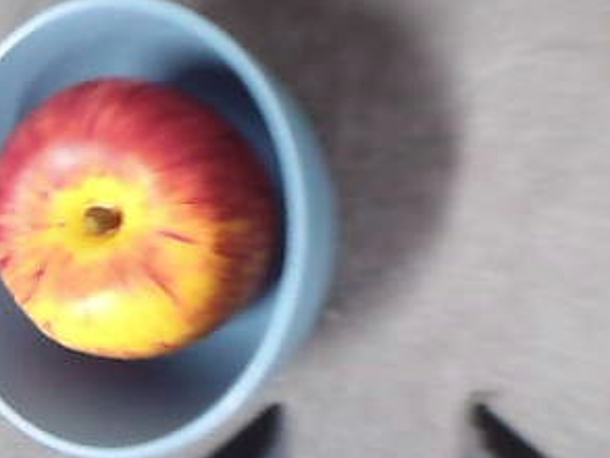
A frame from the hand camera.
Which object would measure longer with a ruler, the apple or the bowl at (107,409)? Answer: The bowl.
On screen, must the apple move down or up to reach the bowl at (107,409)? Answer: Down.
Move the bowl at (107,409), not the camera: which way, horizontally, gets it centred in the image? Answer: Right.
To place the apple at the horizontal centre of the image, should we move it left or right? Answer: Right.
